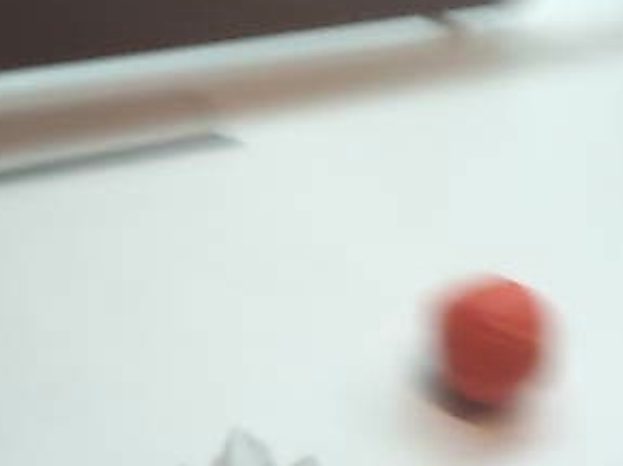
Question: the depth at the surface at (x=308, y=117)? I need it in centimetres.
Answer: 85.6 cm

Question: Quick check: how far is the surface at (x=426, y=33) from the surface at (x=314, y=224)? I need it in centimetres.
Answer: 38.7 cm

Question: Tell me how far into the scene the surface at (x=140, y=69) sits, measured from the camera. I need it in centimetres.
Answer: 89.5 cm

Question: From the camera's point of view, which is nearer: the surface at (x=426, y=33) or the surface at (x=544, y=205)?
Answer: The surface at (x=544, y=205)

Question: I'm checking: the surface at (x=142, y=293) further than 100 cm from the camera? Answer yes or no.
Answer: No

Question: What's the depth to the surface at (x=314, y=224)? I need it in centimetres.
Answer: 72.6 cm

